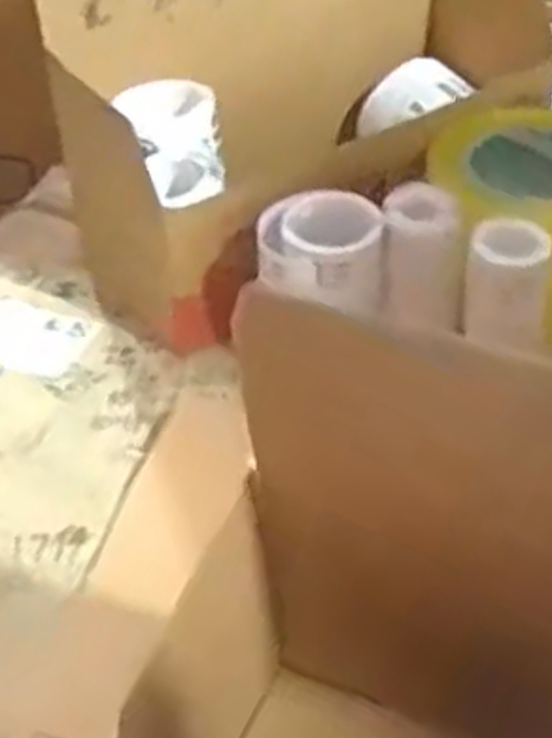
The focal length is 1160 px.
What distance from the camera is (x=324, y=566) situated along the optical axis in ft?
1.730

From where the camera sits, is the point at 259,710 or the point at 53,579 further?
the point at 53,579

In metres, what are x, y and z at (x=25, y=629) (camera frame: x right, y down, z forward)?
(-0.116, 0.120, 0.568)

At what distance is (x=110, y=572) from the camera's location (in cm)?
58.5

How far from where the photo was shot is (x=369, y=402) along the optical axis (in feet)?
1.710

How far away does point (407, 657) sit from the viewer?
54.4 cm

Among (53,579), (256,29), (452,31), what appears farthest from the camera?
(452,31)

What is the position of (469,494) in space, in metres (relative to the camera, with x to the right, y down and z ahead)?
(0.090, 0.058, 0.541)

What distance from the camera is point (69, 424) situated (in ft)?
2.166

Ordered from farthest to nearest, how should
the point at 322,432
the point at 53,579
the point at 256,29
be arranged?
1. the point at 256,29
2. the point at 53,579
3. the point at 322,432

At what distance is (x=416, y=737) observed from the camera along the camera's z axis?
547mm

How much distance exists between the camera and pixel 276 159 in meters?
0.784

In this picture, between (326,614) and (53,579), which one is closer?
(326,614)

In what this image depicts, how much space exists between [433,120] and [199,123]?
0.475 feet

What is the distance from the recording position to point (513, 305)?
0.617 m

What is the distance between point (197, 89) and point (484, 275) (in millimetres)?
228

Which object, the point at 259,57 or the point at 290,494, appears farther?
the point at 259,57

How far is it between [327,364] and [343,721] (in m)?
0.163

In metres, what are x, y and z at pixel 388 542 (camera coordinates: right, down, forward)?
(0.052, 0.078, 0.536)

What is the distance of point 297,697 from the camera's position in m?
0.531

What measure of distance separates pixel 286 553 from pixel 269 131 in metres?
0.347

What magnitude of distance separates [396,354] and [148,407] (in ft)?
0.640

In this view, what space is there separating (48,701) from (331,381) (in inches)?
7.45
